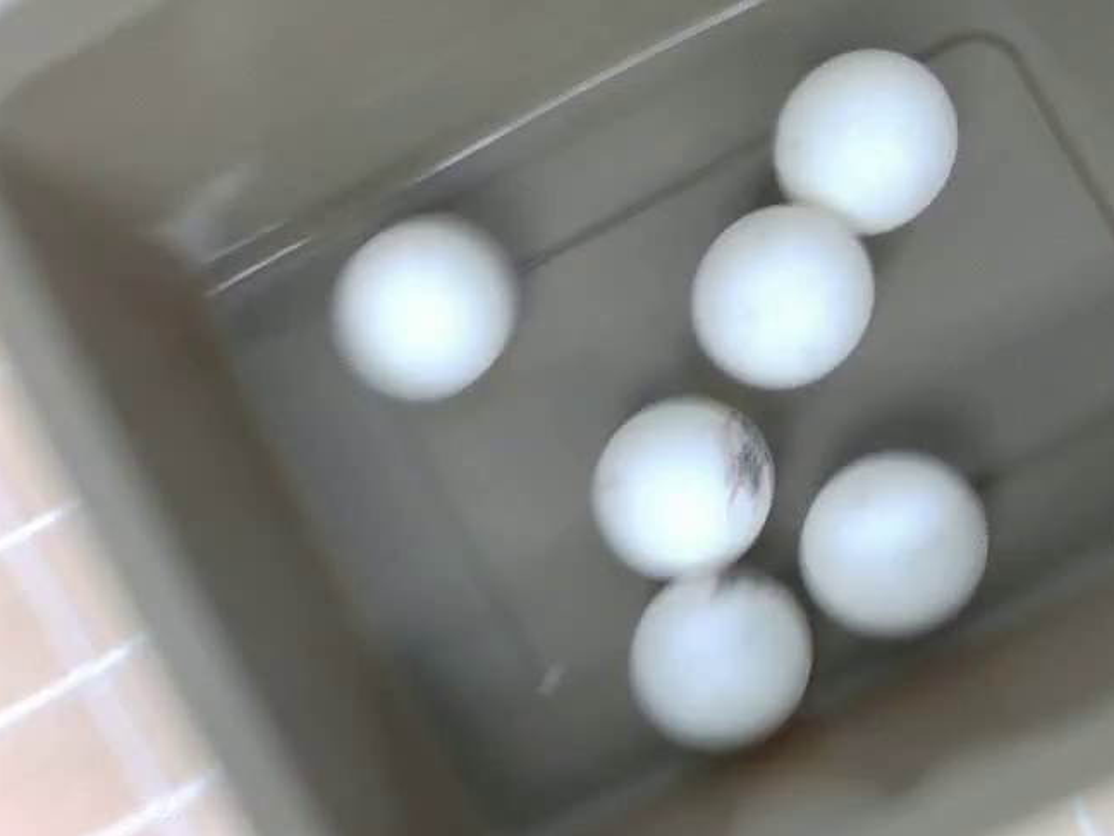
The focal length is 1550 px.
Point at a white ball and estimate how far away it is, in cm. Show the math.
Pixel: (867, 121)
Edge pixels: (791, 97), (948, 177)
Apparent span = √((948 - 791)² + (177 - 97)²) = 176 px
Real span ≈ 4.0 cm
Distance from the camera = focal length · real span / apparent span = 1550 · 4.0 / 176 = 35.2 cm
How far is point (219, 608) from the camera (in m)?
0.295
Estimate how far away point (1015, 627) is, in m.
0.359
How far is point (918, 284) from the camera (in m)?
0.370
